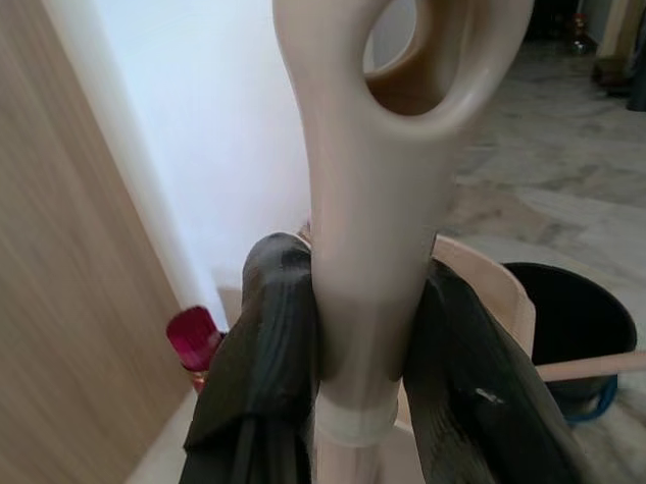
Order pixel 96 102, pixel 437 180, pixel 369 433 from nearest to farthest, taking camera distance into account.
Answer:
pixel 437 180 → pixel 369 433 → pixel 96 102

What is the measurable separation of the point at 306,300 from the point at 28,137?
0.735 m

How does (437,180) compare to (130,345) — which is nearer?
(437,180)

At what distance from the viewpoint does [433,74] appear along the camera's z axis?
2.48 inches

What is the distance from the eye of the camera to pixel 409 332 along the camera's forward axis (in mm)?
80

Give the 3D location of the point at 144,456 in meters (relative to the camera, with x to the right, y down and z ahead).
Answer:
(-0.389, 0.470, 0.902)

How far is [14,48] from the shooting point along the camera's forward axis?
1.998 feet

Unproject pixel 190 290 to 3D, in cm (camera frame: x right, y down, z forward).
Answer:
(-29.8, 10.9, 92.9)

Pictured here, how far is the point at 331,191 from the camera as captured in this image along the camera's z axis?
61 millimetres

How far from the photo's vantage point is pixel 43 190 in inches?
25.90

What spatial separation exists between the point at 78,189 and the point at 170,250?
21.7 centimetres

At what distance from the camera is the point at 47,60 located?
65.8cm

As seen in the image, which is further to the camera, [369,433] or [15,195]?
[15,195]

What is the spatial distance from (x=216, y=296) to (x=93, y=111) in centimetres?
43.0

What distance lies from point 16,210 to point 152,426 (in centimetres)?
55.5

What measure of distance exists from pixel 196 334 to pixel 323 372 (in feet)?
2.482

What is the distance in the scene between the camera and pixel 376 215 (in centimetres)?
6.1

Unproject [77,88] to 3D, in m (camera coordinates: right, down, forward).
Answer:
(-0.425, -0.266, 0.712)

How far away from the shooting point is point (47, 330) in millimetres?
678

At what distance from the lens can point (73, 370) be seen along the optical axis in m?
0.737

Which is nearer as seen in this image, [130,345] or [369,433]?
[369,433]

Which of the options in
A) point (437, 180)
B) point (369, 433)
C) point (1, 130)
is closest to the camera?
point (437, 180)

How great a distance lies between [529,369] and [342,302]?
0.032 metres
